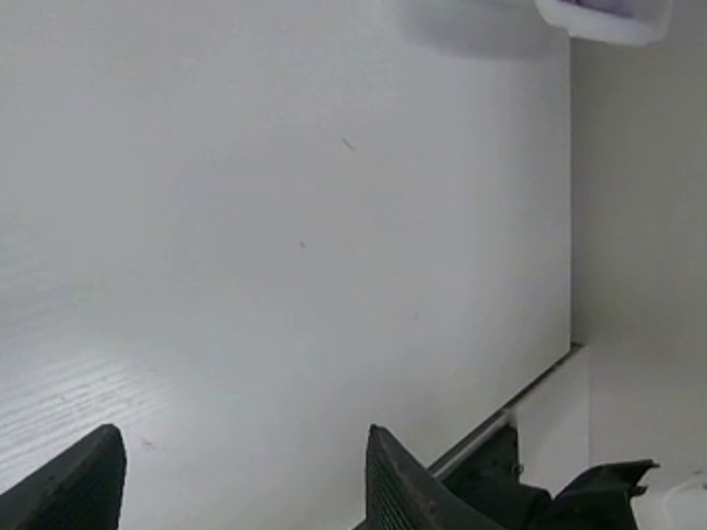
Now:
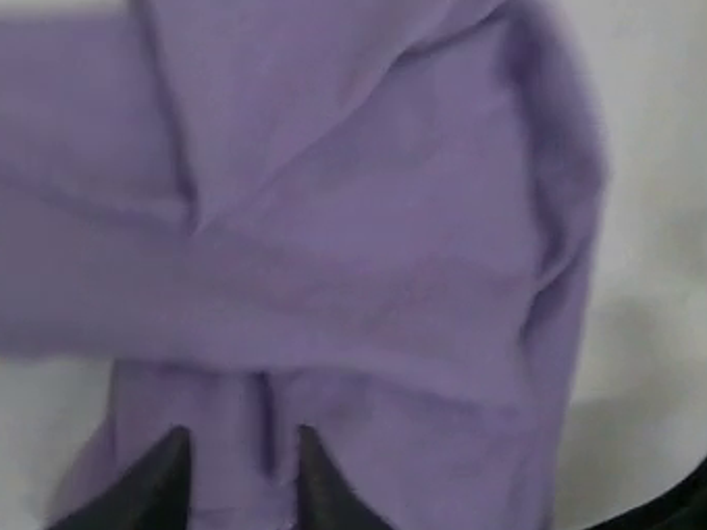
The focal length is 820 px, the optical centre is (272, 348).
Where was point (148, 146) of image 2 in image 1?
out of view
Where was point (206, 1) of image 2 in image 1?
out of view
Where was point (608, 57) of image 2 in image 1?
out of view
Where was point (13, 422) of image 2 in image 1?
out of view
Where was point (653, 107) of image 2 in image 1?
out of view
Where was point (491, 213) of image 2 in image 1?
out of view
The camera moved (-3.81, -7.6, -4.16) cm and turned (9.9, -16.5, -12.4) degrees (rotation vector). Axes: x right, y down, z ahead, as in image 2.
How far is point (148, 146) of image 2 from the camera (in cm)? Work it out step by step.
In image 1: out of view, so can't triangulate
Depth ≈ 29.8 cm
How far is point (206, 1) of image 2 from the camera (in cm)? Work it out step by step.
In image 1: out of view, so can't triangulate
Depth ≈ 30.0 cm
